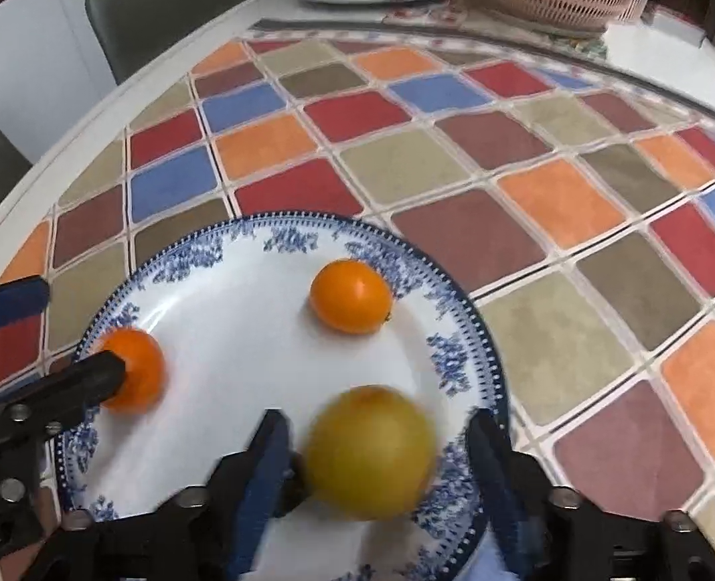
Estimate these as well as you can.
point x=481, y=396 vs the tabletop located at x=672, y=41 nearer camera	point x=481, y=396
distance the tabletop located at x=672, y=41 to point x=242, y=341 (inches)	31.4
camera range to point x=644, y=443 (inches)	5.8
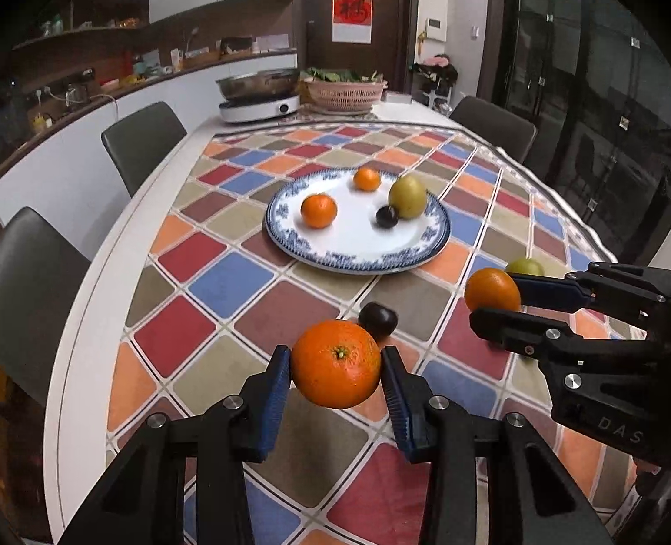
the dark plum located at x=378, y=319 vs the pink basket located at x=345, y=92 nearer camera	dark plum
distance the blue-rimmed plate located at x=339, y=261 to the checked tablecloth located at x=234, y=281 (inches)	4.0
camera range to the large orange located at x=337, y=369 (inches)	4.0
